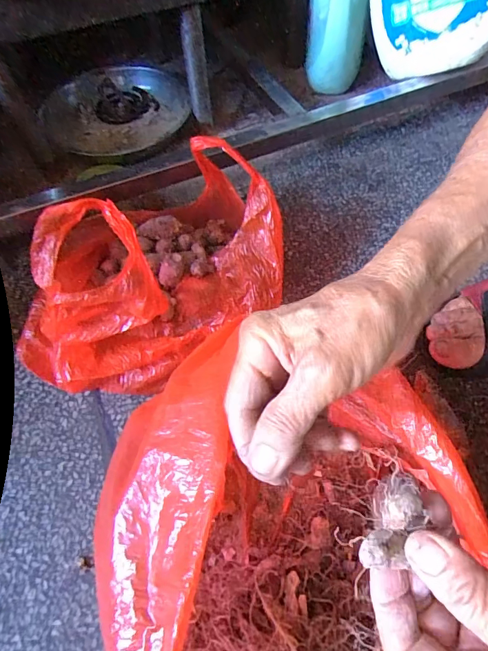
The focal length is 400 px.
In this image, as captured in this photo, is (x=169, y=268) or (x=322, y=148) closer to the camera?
(x=169, y=268)

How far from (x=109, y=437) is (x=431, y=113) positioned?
61.9 centimetres

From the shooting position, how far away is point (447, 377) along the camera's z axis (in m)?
0.380

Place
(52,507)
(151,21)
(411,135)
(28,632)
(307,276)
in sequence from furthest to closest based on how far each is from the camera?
(411,135) → (151,21) → (307,276) → (52,507) → (28,632)

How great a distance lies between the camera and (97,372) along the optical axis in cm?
33.2

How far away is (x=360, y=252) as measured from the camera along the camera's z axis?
464mm

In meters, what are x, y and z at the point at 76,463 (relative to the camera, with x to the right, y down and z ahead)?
(-0.144, 0.119, 0.349)

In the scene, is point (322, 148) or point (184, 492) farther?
point (322, 148)

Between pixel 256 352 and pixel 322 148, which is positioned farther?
pixel 322 148

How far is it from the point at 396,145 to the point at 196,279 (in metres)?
0.379

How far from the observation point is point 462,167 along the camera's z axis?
23.2 cm

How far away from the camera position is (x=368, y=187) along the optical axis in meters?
0.522

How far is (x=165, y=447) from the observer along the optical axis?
237mm

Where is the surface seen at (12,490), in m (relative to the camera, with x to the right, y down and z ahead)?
(-0.193, 0.138, 0.338)

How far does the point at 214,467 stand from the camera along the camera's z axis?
0.221 m

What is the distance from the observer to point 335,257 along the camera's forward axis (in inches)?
18.19

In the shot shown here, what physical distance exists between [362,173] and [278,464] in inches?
17.96

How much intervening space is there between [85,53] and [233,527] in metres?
0.611

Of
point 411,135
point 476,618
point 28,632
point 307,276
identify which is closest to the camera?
point 476,618

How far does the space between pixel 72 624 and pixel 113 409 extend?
16.1 centimetres

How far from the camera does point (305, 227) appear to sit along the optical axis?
486 millimetres

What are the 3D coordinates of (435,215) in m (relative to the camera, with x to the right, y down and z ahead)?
(0.103, -0.059, 0.217)

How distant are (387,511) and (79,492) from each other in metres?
0.258
